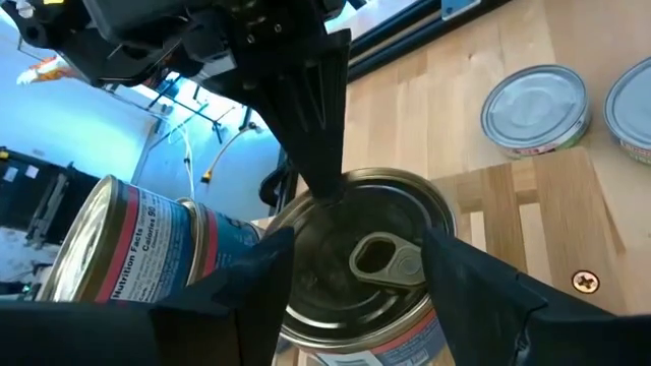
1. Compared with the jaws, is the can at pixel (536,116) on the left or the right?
right
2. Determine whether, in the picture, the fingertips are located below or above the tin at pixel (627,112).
below
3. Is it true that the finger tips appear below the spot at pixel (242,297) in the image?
no
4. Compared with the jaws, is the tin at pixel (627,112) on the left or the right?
right
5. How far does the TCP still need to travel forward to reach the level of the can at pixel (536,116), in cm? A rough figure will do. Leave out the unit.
20
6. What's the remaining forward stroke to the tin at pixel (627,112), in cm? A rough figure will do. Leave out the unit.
15
